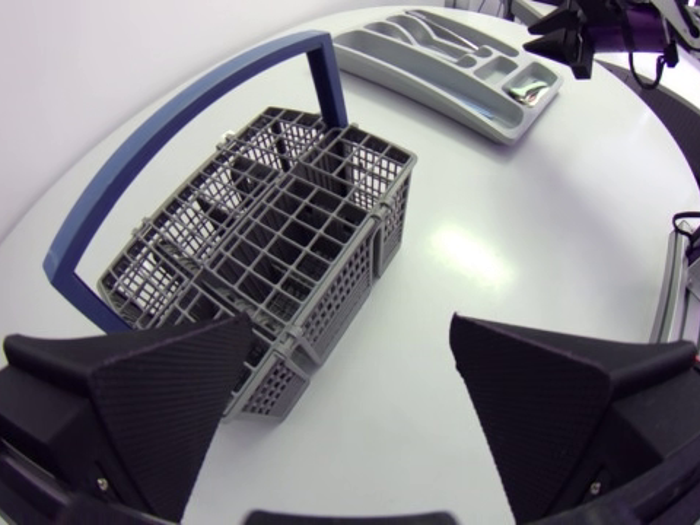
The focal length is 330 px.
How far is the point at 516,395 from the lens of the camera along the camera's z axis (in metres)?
0.067

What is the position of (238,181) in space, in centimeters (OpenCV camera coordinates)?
(-8.3, -5.9, 23.1)

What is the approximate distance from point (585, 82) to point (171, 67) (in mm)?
879

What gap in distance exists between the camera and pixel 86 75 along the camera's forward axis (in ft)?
1.256

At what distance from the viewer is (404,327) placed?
29.1 cm

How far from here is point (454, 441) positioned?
0.238m

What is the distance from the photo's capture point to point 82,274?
1.103 feet

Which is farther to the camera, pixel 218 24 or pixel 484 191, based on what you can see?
pixel 218 24

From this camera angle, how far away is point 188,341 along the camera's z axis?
6.8 centimetres

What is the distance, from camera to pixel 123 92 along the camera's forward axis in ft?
1.537

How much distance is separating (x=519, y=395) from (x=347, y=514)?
0.232 metres

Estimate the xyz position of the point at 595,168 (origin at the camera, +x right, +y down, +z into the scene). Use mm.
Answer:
(362, -130, 373)

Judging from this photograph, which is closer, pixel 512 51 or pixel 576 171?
pixel 576 171

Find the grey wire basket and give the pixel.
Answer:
(263,219)

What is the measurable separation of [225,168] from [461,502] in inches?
13.12

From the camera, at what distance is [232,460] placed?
23.8 cm

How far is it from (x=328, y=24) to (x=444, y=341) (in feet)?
2.443

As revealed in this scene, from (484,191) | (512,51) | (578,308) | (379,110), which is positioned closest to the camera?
(578,308)
